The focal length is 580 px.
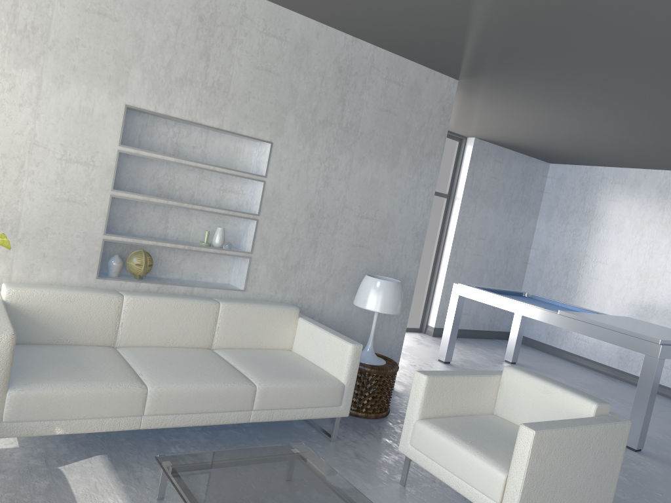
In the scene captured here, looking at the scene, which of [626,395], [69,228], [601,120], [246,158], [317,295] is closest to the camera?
[69,228]

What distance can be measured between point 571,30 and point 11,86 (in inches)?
114

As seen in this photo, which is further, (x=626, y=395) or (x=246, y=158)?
(x=626, y=395)

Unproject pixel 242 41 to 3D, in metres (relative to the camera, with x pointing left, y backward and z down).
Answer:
(0.56, -3.51, -1.27)

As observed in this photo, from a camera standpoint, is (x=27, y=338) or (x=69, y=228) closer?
(x=27, y=338)

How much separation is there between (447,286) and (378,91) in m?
3.64

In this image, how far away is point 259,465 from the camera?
98.6 inches

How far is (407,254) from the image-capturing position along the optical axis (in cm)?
456

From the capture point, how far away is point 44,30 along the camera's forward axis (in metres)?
2.92

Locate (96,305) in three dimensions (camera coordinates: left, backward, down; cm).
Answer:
(126, -306, 28)

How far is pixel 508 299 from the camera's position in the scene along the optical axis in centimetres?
536

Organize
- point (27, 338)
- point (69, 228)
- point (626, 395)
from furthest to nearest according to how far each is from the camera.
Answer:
point (626, 395)
point (69, 228)
point (27, 338)

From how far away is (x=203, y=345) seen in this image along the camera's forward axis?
3458mm

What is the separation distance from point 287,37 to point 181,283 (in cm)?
169

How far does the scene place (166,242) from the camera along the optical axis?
3.46 metres

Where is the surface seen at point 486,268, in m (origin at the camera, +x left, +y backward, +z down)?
(-1.97, -7.59, 0.23)

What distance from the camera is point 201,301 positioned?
3406 mm

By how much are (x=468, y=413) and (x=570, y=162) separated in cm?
529

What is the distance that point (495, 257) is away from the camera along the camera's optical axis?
7.65m

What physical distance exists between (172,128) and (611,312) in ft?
18.8

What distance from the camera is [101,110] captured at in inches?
123

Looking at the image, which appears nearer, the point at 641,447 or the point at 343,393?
the point at 343,393

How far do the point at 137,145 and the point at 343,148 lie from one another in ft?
4.49
